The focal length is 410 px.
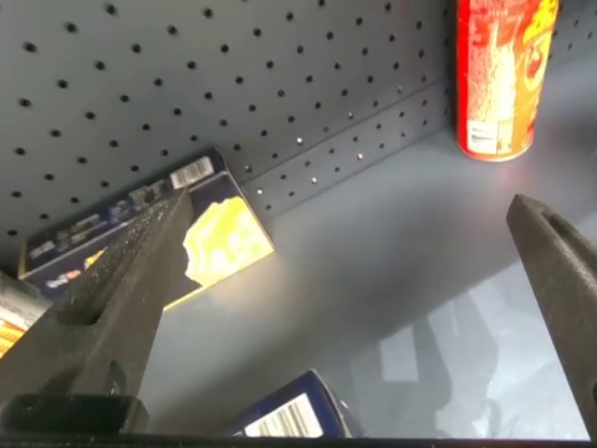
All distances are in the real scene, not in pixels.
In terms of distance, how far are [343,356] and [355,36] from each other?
242mm

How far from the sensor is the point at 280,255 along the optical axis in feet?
1.223

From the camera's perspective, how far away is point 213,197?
31.1cm

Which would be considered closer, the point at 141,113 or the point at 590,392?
the point at 590,392

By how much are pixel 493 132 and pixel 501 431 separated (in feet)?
0.761

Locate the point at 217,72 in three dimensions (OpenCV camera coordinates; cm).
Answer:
(-5.7, -10.7, 29.3)

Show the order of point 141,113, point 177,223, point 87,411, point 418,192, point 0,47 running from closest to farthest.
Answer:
point 87,411, point 177,223, point 0,47, point 141,113, point 418,192

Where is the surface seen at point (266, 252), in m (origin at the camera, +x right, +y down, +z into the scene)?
(-0.028, 0.026, 0.376)

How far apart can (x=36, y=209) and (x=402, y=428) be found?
30.0cm

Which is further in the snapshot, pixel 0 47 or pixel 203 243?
pixel 203 243

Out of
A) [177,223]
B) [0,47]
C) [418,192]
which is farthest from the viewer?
[418,192]

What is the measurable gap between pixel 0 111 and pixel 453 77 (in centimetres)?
35.2

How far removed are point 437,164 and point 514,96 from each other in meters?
0.091

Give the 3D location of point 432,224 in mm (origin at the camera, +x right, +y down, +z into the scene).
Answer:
(115, 1, 346)

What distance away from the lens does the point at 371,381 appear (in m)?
0.283

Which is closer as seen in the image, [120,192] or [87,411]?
[87,411]

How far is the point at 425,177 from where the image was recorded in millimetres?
379

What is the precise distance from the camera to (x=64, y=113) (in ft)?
0.888

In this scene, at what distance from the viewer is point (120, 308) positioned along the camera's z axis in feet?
0.268

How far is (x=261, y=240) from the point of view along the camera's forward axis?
1.190 ft

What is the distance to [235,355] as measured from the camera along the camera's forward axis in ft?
1.067

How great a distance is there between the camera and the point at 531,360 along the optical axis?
0.263m

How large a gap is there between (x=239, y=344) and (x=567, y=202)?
0.954ft
